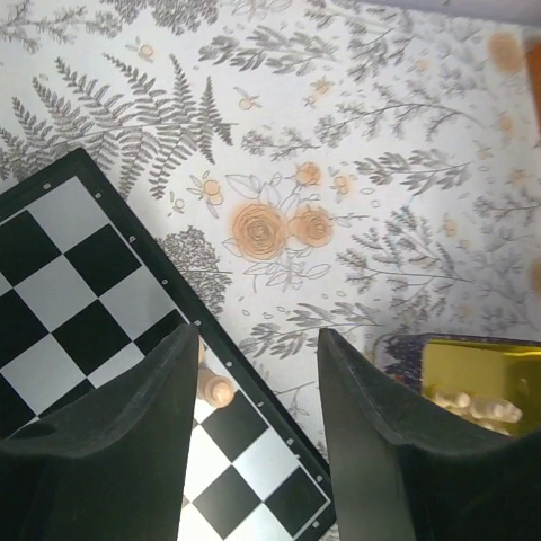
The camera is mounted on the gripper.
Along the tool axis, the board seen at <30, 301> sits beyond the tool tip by 3.1 inches.
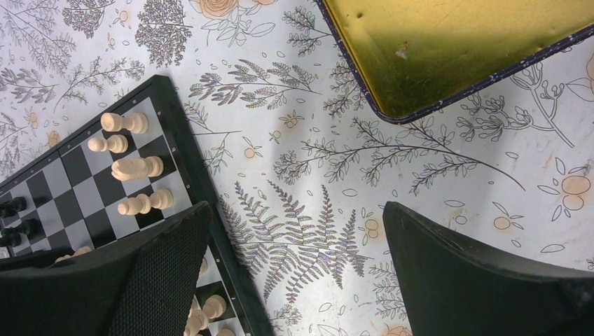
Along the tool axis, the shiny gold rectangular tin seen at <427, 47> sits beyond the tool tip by 3.7 inches.
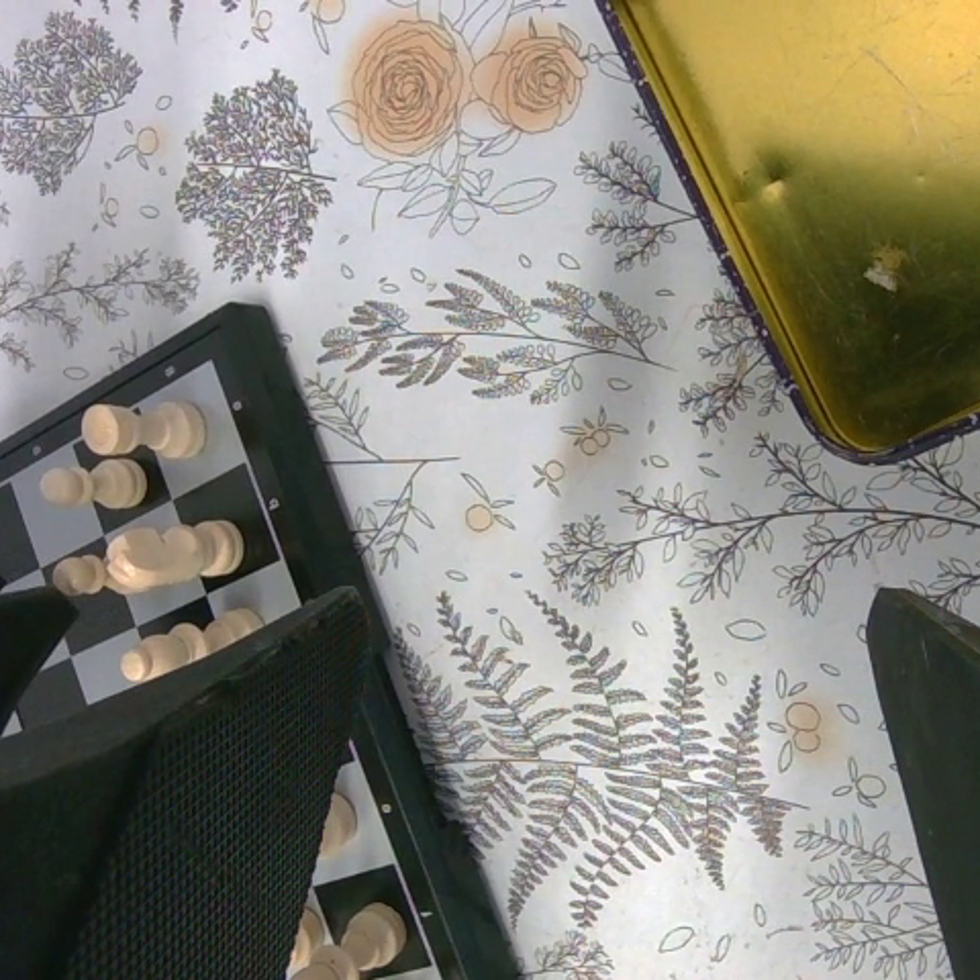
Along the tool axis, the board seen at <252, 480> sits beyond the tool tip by 3.6 inches.
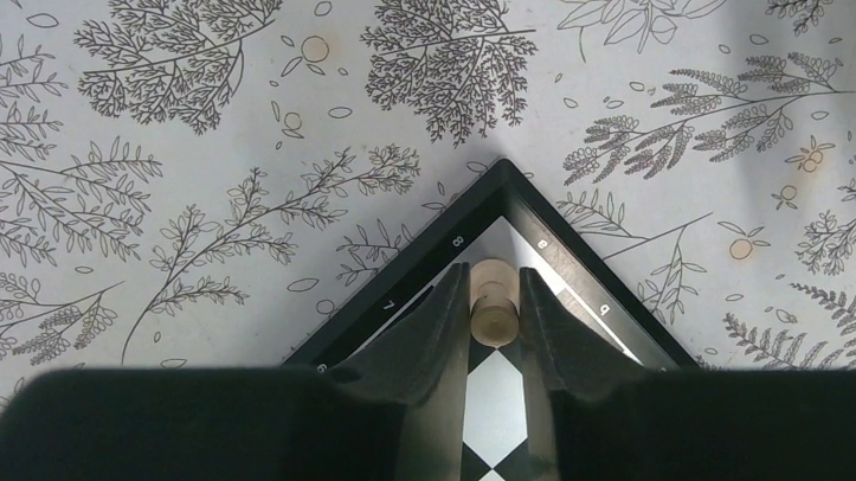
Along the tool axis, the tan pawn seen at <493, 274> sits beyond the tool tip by 0.3 inches.
